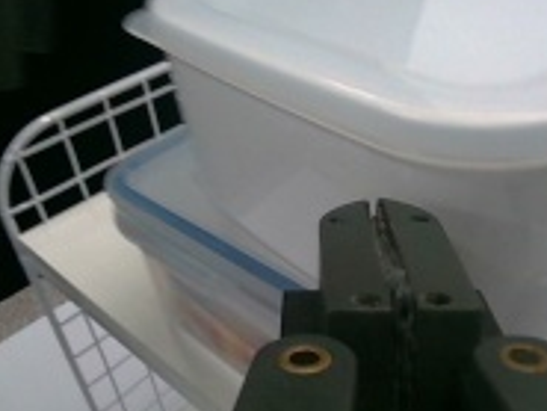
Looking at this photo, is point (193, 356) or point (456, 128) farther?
point (193, 356)

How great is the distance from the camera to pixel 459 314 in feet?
0.24

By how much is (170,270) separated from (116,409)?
320 mm

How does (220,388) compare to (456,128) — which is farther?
(220,388)

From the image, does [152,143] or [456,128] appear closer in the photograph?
[456,128]

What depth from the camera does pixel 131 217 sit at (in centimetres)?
21.4

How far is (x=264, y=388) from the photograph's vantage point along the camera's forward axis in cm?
6.4

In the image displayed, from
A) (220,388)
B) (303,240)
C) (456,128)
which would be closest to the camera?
(456,128)

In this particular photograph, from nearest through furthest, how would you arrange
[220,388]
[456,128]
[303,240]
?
1. [456,128]
2. [303,240]
3. [220,388]

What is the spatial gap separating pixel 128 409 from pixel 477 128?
1.449 feet

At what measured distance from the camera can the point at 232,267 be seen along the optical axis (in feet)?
0.62

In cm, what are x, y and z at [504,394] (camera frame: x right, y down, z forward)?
(2.2, 1.8, 5.9)

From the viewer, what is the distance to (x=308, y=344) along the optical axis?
0.231ft

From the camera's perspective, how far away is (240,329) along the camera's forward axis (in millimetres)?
199

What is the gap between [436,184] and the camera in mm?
105

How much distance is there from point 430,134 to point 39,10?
0.14m

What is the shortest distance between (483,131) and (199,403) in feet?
0.57

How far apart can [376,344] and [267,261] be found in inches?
4.48

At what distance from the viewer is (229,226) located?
0.20 meters

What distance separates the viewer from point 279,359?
0.07 metres

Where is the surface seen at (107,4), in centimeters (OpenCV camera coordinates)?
(-31.9, -39.1, 128.2)

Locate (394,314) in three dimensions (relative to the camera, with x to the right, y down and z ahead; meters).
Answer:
(0.015, 0.013, 0.077)

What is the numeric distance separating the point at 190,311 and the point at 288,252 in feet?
0.20
